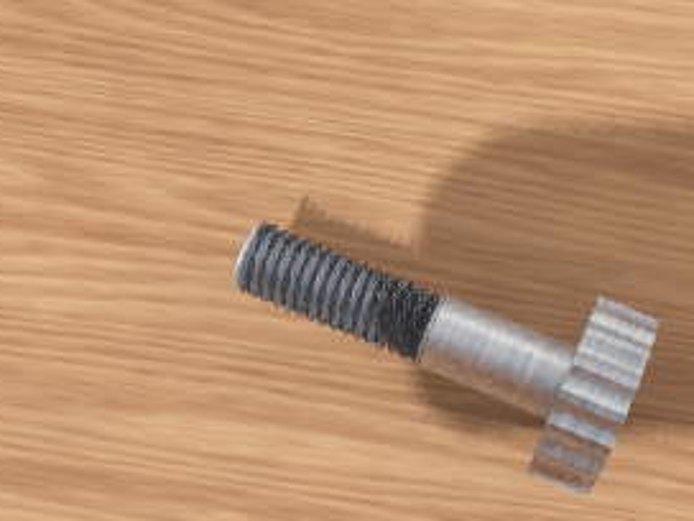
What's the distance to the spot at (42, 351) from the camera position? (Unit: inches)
10.0
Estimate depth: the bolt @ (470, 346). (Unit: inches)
8.5
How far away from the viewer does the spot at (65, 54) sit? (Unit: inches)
10.6
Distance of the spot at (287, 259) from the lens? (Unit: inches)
8.8
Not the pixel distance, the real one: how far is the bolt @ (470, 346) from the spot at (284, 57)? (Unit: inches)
3.4
